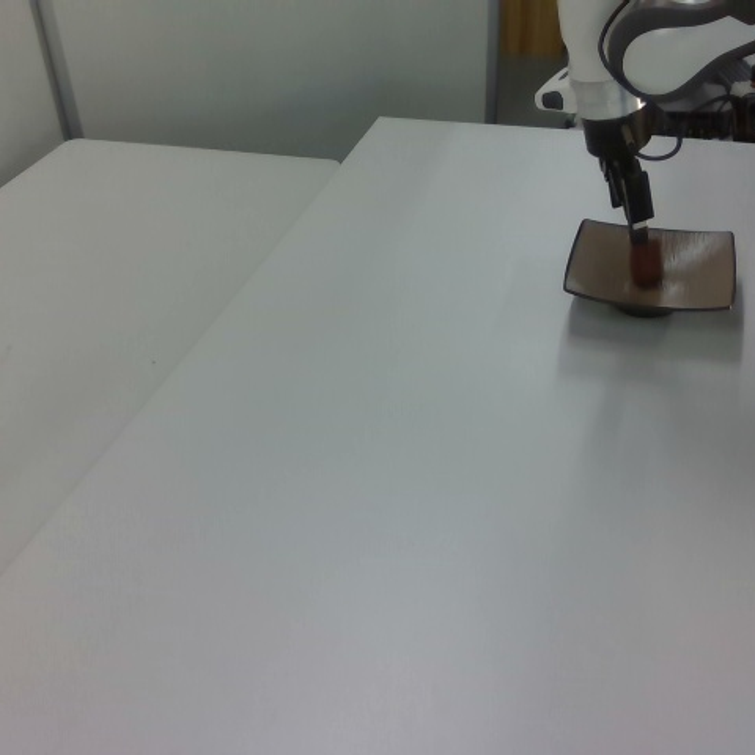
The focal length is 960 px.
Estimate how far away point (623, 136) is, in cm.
111.1
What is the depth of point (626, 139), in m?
1.114
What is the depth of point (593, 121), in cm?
112.7
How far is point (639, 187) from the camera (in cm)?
111.9
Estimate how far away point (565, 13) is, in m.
1.038
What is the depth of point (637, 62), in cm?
94.0
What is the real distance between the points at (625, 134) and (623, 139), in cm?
0.6
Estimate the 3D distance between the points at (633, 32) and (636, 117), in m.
0.181
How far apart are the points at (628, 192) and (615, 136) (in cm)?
6.7
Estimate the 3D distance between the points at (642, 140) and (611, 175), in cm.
5.6
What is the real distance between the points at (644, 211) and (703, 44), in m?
0.259
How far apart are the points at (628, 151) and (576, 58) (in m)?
0.130
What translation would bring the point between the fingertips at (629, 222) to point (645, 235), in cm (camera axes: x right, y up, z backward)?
0.2, -2.4, 5.3
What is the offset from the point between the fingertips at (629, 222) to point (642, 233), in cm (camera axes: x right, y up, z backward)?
-0.2, -2.2, 5.4
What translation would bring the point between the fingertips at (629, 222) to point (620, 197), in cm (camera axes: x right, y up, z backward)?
-3.3, 1.9, 6.8
